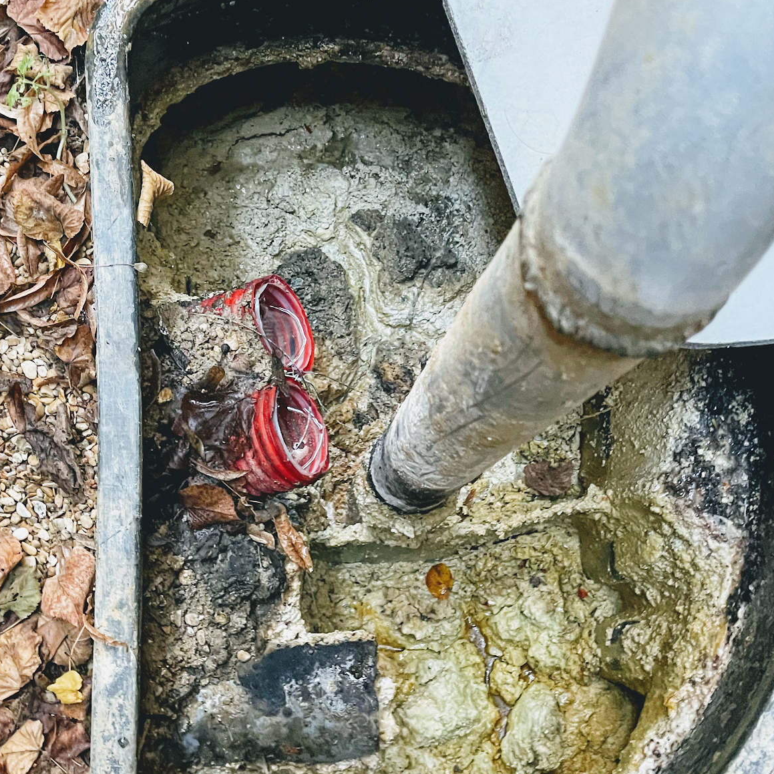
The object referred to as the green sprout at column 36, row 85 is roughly 7.0 centimeters long.
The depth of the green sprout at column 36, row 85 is 83.5 centimeters.
